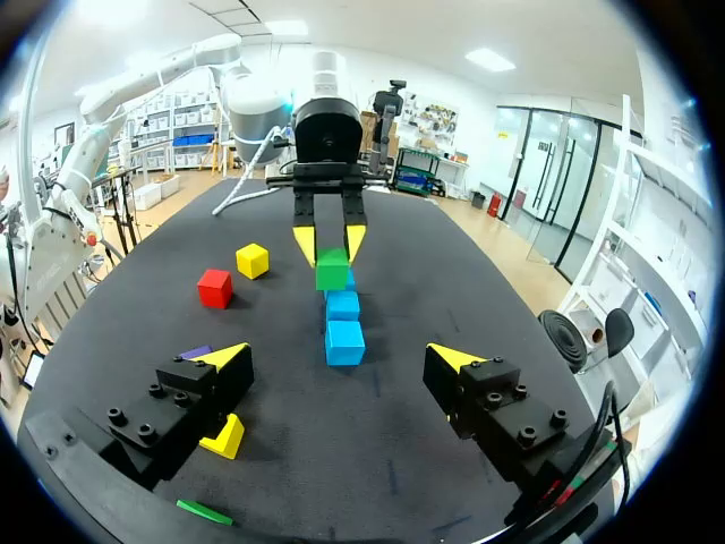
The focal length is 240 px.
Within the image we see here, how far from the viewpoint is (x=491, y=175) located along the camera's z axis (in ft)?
13.36

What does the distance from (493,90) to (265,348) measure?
215.57 inches

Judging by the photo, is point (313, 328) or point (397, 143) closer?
point (313, 328)

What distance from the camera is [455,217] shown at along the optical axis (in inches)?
126.32

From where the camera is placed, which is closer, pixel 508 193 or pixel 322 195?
pixel 322 195

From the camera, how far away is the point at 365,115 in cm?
349.2

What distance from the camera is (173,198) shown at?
242.5 centimetres

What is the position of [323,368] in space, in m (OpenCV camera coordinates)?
(-0.021, 0.094, 0.198)

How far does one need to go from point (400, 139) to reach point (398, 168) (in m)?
0.72

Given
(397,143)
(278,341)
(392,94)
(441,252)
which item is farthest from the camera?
(397,143)

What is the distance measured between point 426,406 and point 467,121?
16.719 ft

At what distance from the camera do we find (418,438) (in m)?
0.15

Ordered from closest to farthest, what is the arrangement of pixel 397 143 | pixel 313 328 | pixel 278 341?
pixel 278 341
pixel 313 328
pixel 397 143

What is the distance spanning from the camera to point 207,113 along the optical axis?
318.3cm

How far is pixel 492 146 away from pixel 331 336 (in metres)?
5.41

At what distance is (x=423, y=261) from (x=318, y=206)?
263 millimetres

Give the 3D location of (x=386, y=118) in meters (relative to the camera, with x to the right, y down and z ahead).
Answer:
(0.414, -1.516, 2.149)

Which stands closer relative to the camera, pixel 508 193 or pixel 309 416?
pixel 309 416

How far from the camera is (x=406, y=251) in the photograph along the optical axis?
0.41m

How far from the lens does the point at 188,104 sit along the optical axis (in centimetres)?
301.4

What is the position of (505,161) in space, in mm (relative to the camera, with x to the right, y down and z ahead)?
(3072, -1979, 3587)

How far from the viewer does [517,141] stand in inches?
124.84

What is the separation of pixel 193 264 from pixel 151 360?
0.533 ft
